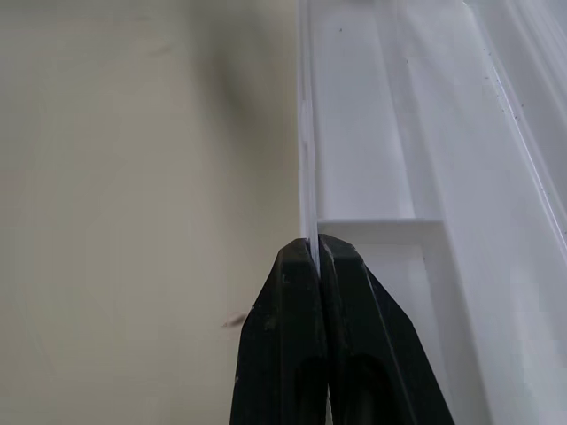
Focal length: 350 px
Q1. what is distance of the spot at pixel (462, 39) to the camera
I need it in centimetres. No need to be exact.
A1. That's 16 centimetres.

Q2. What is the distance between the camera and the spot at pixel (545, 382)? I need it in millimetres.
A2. It's 95 millimetres away.

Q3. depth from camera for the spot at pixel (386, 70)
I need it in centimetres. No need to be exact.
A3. Approximately 15 centimetres.

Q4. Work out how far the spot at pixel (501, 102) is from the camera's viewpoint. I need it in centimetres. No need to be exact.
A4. 14 centimetres from the camera.

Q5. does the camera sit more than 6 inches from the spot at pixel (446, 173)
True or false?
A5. False

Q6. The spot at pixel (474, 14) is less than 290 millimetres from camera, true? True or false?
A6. True

